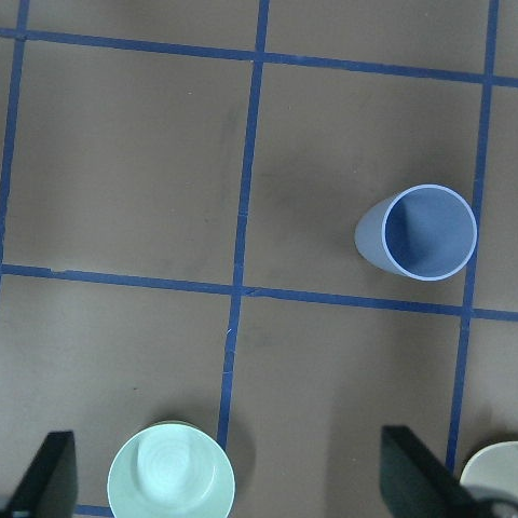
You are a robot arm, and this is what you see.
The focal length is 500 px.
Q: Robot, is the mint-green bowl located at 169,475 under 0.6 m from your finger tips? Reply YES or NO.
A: YES
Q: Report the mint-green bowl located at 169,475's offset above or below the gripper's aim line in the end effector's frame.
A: down 0.195 m
